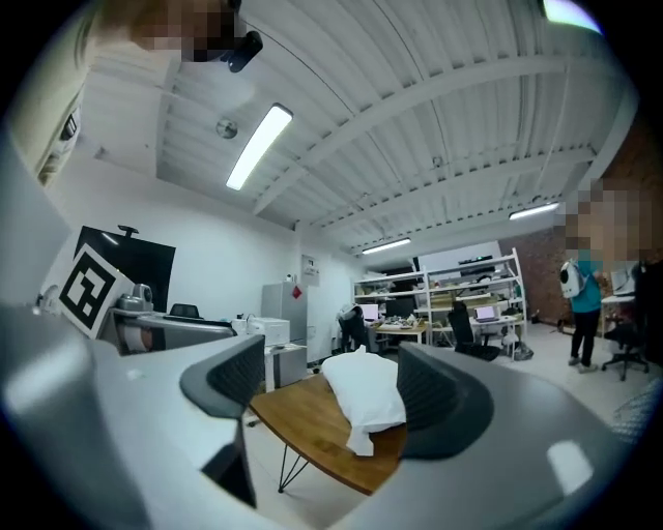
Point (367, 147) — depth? 176.6 centimeters.
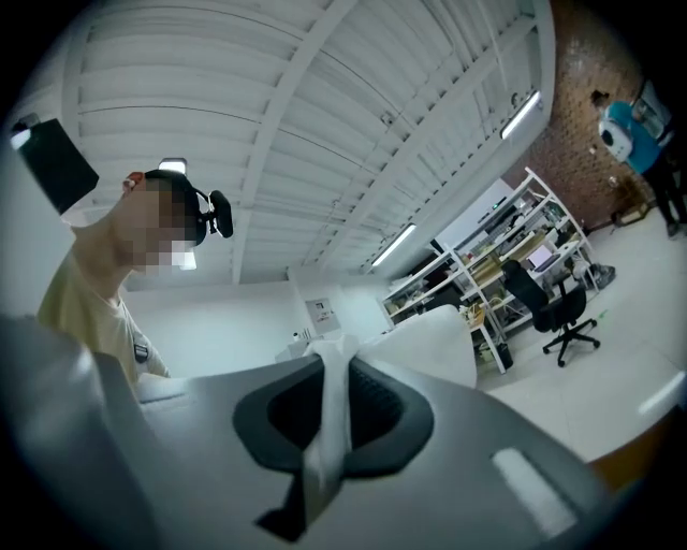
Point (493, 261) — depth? 163.0 centimeters.
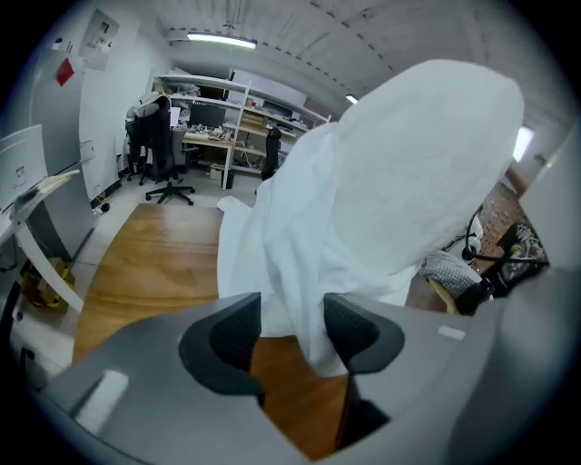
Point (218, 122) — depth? 149.9 centimeters.
